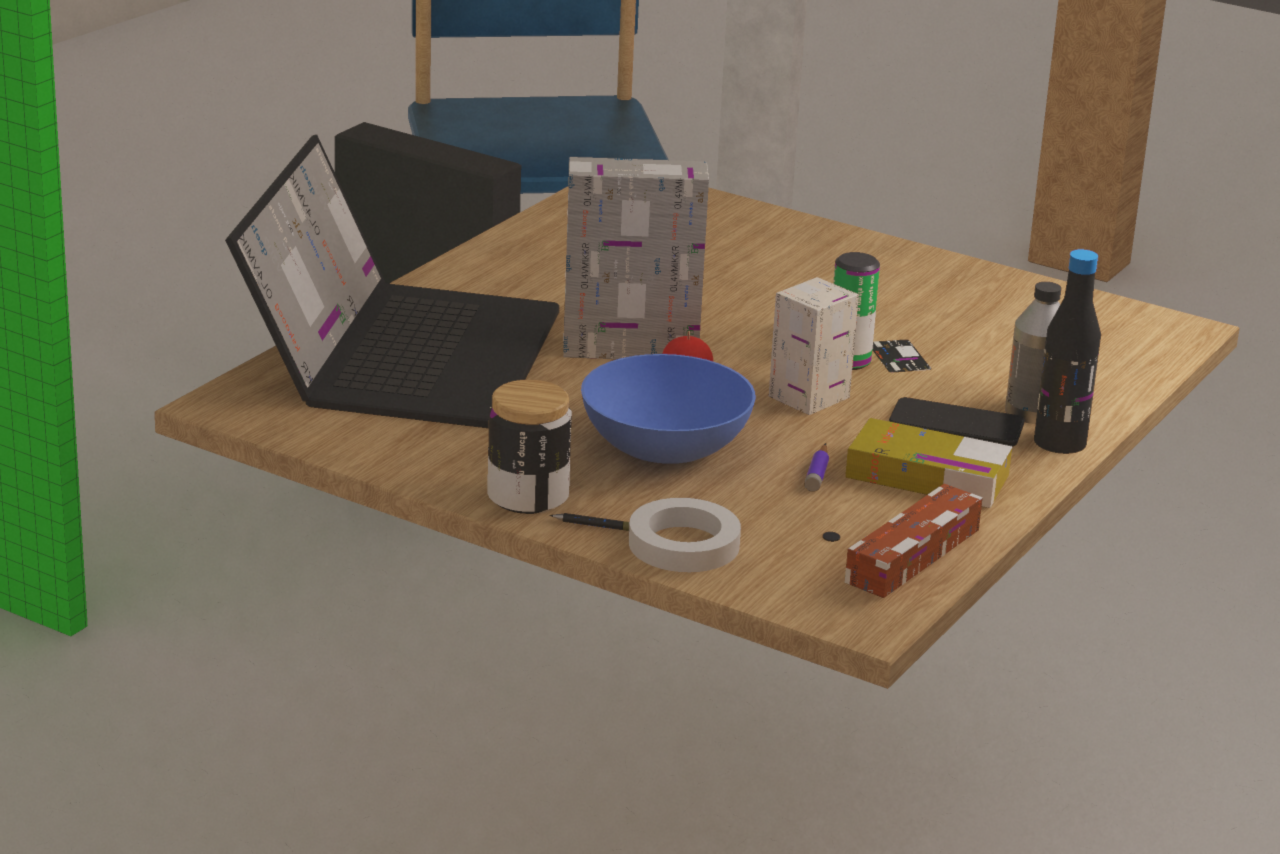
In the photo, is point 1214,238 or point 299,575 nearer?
point 299,575

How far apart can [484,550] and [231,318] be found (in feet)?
3.355

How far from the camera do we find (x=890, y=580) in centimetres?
268.3

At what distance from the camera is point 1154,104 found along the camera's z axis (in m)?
6.460

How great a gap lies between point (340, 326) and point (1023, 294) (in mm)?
881

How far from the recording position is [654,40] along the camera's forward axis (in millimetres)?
6733

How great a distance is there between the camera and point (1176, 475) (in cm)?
470.7

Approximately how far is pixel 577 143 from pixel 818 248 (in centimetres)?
135.1

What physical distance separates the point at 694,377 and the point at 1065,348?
41.9 cm

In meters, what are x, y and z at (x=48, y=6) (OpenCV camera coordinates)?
(-0.813, -0.578, 3.641)

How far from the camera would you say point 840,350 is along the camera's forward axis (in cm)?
304.7

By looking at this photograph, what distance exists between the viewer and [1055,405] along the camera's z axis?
2.966m

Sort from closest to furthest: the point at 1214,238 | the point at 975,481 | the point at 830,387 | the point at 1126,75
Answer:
the point at 975,481, the point at 830,387, the point at 1126,75, the point at 1214,238

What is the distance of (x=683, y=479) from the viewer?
2.895 meters

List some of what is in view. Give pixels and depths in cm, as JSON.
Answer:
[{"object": "box", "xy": [913, 540], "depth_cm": 271.0}, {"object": "jar", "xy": [529, 446], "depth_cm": 276.8}]

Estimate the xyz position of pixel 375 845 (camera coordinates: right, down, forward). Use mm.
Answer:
(-362, 573, 3624)

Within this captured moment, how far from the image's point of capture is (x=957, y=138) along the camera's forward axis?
619.0cm

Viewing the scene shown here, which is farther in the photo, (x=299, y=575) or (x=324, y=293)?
(x=299, y=575)
